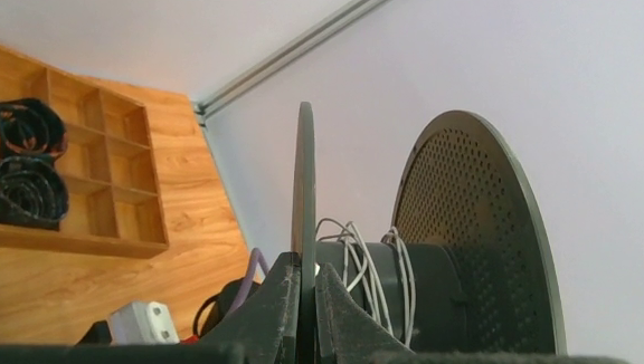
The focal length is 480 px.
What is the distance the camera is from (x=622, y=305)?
754 millimetres

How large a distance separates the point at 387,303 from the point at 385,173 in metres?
0.76

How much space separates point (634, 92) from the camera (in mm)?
748

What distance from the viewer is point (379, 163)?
3.044ft

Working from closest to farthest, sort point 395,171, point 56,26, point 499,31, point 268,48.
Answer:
point 56,26
point 499,31
point 395,171
point 268,48

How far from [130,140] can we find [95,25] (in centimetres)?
17.2

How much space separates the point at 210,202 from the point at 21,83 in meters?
0.38

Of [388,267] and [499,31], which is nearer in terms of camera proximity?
[388,267]

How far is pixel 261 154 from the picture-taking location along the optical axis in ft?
3.43

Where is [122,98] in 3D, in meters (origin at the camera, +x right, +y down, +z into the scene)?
(-0.323, -0.134, 0.776)

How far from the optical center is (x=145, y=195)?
28.90 inches

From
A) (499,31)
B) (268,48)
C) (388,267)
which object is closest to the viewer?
(388,267)

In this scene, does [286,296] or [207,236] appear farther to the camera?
[207,236]

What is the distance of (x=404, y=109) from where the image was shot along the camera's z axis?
90.7cm

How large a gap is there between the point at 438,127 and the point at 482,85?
69.8cm

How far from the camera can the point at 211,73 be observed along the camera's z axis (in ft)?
3.20

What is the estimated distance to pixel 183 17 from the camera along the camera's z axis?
0.77m

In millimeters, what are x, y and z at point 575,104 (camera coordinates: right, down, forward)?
(405, -124, 784)

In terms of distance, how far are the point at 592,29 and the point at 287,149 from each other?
578 mm

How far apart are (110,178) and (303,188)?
62.6 cm

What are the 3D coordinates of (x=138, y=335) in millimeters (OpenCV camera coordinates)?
(-134, 112, 342)

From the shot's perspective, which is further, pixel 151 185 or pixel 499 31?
pixel 499 31

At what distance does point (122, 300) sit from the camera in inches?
26.01
